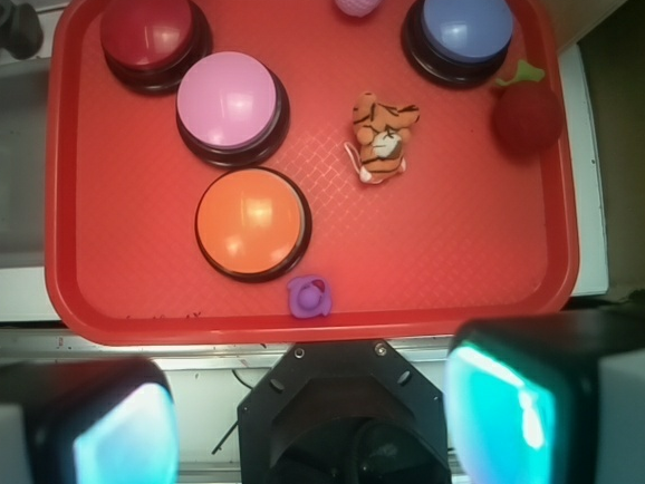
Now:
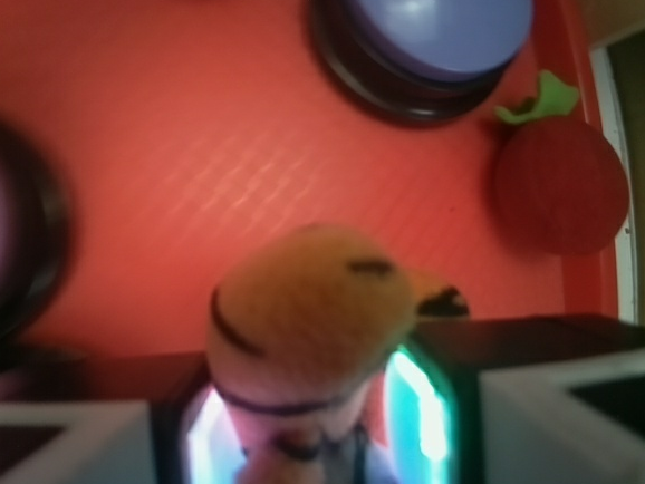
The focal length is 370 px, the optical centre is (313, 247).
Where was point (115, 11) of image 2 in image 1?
[316, 30]
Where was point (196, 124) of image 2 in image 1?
[349, 82]
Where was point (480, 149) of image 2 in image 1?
[492, 103]
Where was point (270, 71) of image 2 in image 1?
[384, 60]
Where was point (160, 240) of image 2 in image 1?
[327, 132]
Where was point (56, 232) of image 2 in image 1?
[286, 122]
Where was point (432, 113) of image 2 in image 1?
[464, 79]
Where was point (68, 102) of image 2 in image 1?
[293, 68]
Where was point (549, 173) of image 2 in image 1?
[517, 105]
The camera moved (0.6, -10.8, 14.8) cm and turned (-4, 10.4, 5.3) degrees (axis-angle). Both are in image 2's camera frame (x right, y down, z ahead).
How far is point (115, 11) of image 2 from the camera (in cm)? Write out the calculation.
In image 1: (316, 30)
Lens distortion: too large to triangulate
Depth: about 12.9 cm
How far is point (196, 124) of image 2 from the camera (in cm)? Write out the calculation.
In image 1: (349, 82)
Lens distortion: small
Without the rotation = (349, 82) rotated by (4, -10.4, -5.3) degrees = (265, 50)
Shift in y = 50 - 124 = -74 px
Pixels from centre = 50 - 247 = -197 px
Depth = (focal length * move down - pixels from centre * move ahead) / shift = (370 * (-10.8) - (-197) * 14.8) / (-74) = (-3996 - (-2915.6)) / (-74) = -1080.4 / (-74) = 14.6 cm
